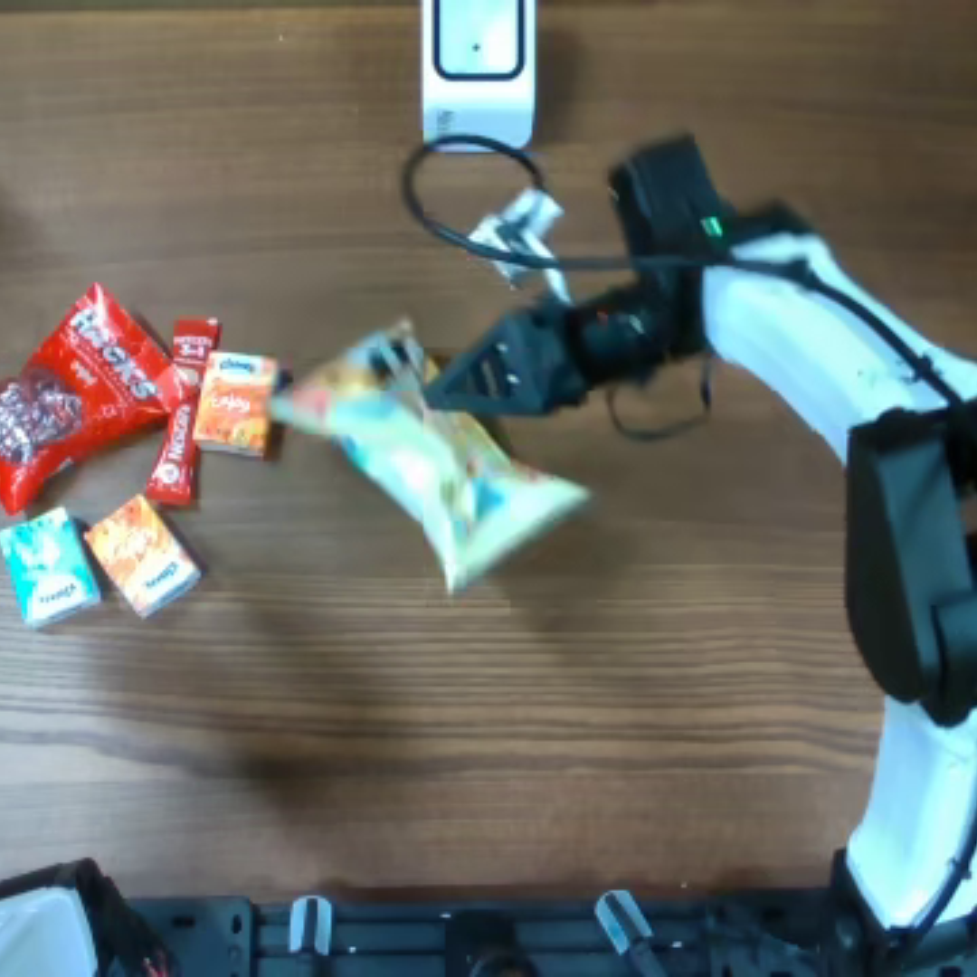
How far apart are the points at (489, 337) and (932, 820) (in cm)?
37.4
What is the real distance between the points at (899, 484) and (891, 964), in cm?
32.6
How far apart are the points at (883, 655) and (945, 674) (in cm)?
3.1
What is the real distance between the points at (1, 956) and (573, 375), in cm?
43.6
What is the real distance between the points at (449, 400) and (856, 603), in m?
0.319
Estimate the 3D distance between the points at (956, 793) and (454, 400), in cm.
37.1
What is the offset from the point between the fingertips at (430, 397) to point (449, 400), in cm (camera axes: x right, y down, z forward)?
1.2, 0.2, -0.7
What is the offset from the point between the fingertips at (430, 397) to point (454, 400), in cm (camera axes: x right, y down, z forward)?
1.6, 0.2, -0.8
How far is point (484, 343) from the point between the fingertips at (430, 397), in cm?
5.1
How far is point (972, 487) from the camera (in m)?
0.543
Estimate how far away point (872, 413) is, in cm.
52.5
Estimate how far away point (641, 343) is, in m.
0.760
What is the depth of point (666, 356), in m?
0.768
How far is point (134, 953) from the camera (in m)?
0.728
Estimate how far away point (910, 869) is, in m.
0.632
